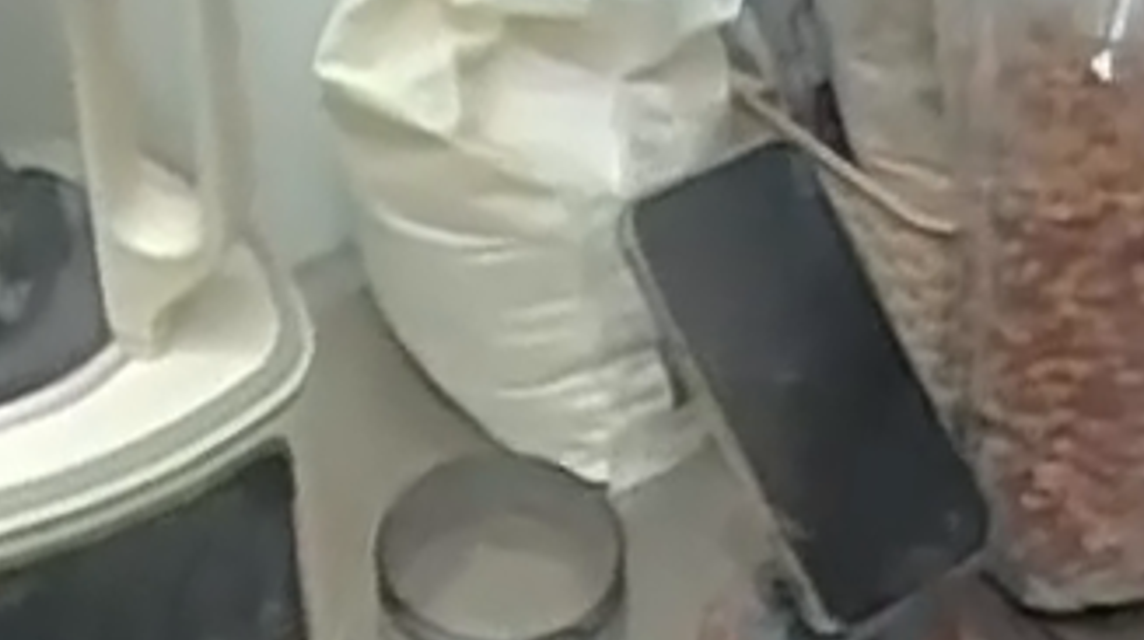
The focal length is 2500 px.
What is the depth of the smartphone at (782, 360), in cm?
84.1
